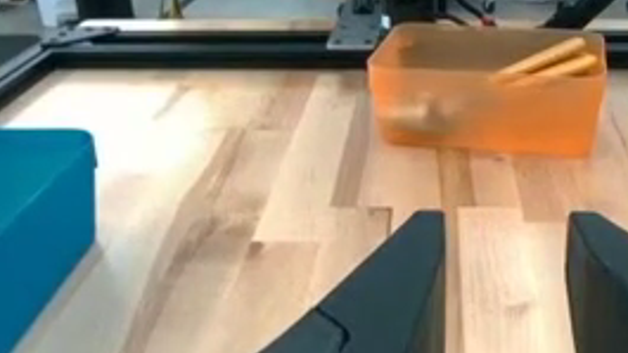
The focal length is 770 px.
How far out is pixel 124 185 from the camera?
0.58 metres

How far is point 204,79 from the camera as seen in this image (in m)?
0.77

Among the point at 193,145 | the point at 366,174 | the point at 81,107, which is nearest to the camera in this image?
the point at 366,174

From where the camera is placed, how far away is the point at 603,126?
0.62m

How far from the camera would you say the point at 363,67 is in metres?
0.77

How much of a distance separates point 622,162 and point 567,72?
0.10 meters

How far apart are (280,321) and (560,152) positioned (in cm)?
27.1

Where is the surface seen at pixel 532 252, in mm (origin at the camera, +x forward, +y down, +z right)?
(463, 47, 134)

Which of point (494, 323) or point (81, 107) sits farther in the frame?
point (81, 107)

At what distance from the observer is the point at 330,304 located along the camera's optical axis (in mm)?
77

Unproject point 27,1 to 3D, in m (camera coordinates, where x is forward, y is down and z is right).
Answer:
(4.320, -0.949, -1.509)

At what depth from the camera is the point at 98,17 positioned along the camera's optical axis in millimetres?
2018

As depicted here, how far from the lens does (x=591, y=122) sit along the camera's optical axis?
55.6cm

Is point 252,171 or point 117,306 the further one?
point 252,171

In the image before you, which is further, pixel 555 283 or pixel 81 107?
pixel 81 107

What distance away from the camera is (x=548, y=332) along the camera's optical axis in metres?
0.40

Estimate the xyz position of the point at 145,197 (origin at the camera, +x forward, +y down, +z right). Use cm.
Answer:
(56.5, 1.3, -11.4)

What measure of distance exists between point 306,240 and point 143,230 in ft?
0.35

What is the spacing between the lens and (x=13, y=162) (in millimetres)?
518

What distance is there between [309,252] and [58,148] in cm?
17.0

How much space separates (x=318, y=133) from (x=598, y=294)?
556mm

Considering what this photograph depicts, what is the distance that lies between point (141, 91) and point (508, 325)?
18.29 inches

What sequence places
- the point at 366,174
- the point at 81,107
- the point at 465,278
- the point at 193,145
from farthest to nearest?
the point at 81,107 → the point at 193,145 → the point at 366,174 → the point at 465,278
